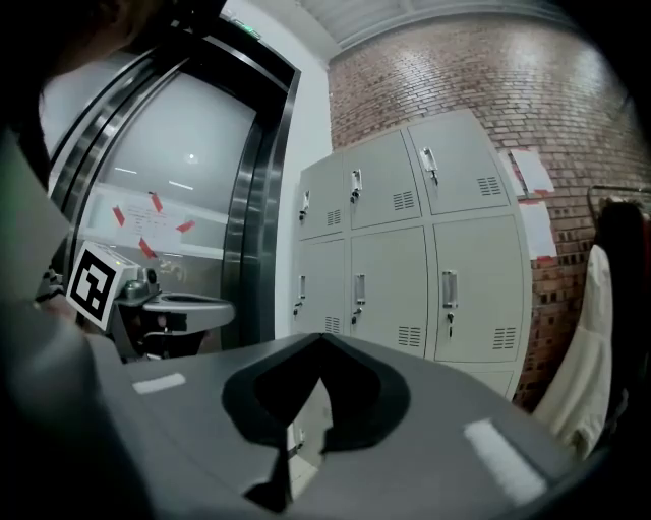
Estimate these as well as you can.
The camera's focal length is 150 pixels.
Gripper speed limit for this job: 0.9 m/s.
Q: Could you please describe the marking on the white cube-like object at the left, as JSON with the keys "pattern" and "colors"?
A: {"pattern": "square, blocky fiducial-style marker", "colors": ["black", "white"]}
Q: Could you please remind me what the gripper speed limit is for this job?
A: 0.9 m/s
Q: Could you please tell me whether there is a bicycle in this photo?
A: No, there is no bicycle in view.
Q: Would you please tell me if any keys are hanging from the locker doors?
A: Yes, there are.
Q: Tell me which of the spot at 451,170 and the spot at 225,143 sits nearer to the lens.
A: the spot at 451,170
